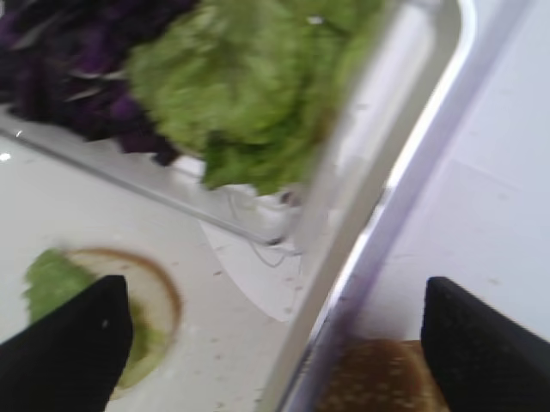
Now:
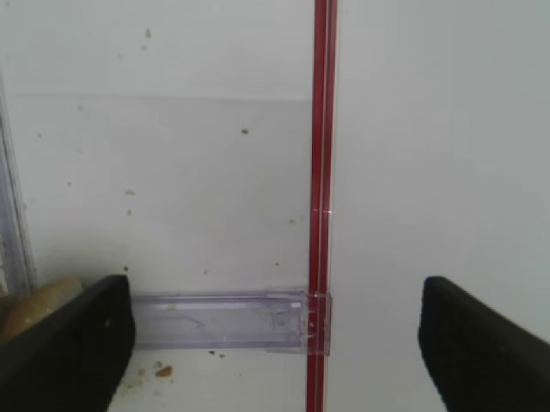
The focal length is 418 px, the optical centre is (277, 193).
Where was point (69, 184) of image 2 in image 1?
[452, 255]
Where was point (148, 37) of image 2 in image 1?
out of view
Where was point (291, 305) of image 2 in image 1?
out of view
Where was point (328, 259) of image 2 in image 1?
out of view
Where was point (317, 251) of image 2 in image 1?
out of view
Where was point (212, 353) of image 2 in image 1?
out of view
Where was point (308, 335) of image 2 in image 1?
out of view
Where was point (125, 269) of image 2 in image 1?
hidden
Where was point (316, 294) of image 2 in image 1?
out of view
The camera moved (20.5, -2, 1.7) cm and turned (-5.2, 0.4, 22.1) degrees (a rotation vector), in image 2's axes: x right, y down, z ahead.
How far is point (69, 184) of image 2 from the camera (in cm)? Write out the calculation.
In image 1: (452, 255)
Lens distortion: small
Without the rotation = (452, 255) rotated by (5.2, -0.4, -22.1) degrees = (452, 148)
Shift in x = 452 - 69 = 383 px
Pixels from centre = 452 - 277 = 175 px
Depth = (focal length * move right - pixels from centre * move ahead) / shift = (418 * 20.5 - 175 * 1.7) / 383 = (8569 - 297.5) / 383 = 8271.5 / 383 = 21.6 cm
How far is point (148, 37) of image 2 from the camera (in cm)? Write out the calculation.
In image 1: out of view, so can't triangulate
Depth by eye ~ 20.1 cm
